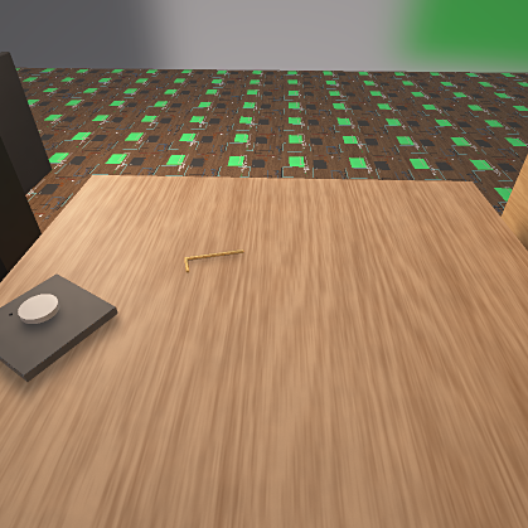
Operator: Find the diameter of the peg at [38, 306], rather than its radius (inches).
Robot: 1.6
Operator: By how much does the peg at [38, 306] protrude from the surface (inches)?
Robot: 0.3
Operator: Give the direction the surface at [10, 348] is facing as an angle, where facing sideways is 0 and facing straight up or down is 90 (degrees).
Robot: 90
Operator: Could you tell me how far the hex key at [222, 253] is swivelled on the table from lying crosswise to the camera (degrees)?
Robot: 13
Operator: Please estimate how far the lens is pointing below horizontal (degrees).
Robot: 38
